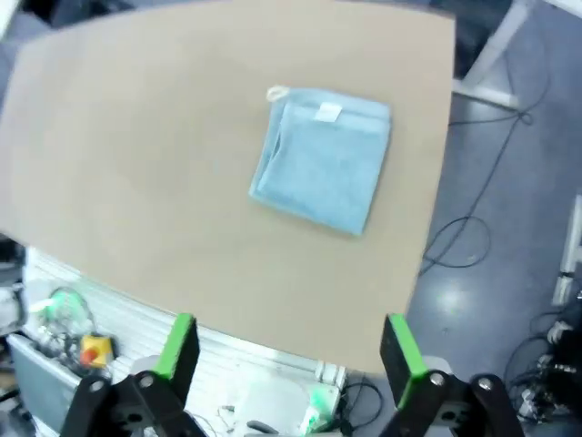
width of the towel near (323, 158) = 18 centimeters.
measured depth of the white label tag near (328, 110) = 46 centimeters.
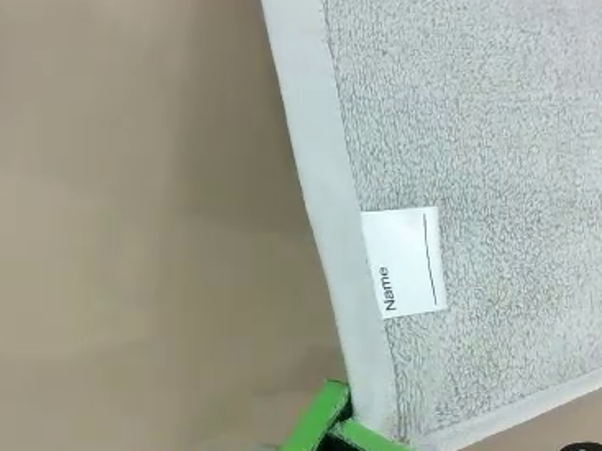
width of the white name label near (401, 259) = 3 centimeters.
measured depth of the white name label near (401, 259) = 21 centimeters.
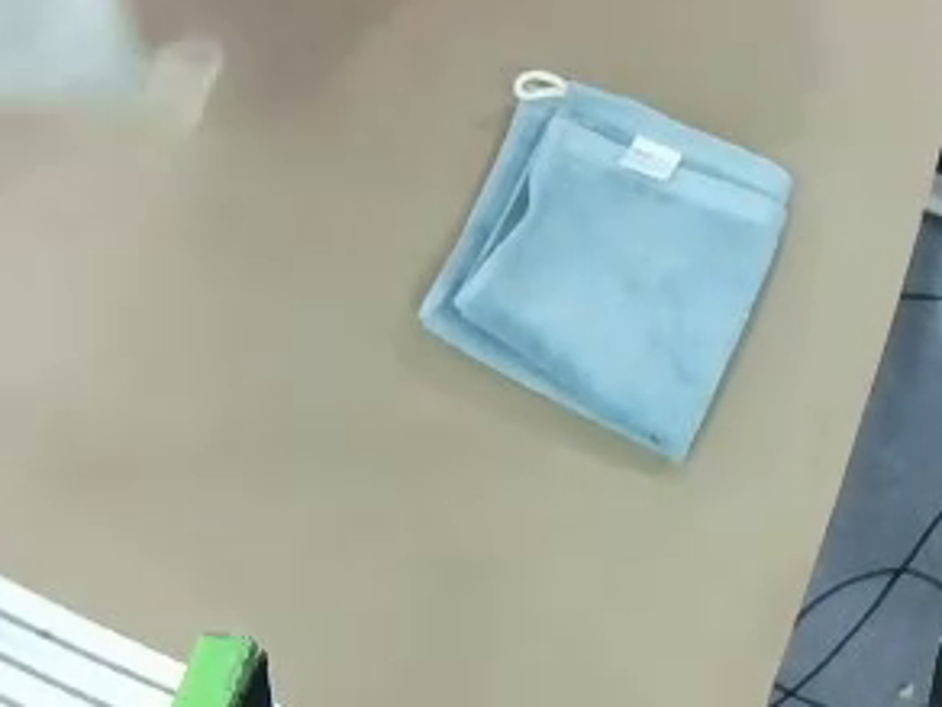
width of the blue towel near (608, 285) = 18 centimeters.
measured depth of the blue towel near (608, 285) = 68 centimeters.
